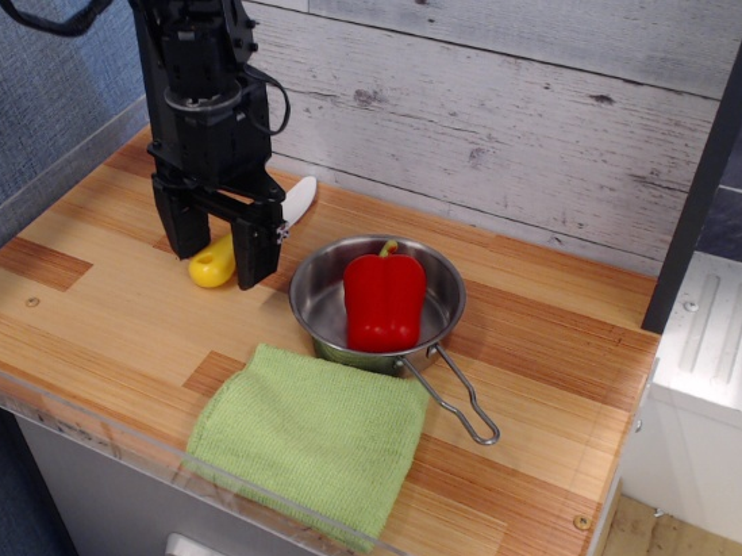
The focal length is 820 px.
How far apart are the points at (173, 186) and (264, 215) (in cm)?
6.7
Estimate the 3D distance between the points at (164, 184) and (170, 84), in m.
0.072
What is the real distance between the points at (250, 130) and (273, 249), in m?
0.069
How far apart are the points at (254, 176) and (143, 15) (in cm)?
9.8
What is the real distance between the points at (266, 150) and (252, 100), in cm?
3.4
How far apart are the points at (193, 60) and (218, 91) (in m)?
0.019
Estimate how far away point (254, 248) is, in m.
0.451
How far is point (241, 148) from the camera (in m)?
0.450
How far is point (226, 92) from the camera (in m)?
0.425
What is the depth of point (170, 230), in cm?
49.4
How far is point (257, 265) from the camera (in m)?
0.475
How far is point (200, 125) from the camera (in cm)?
42.7
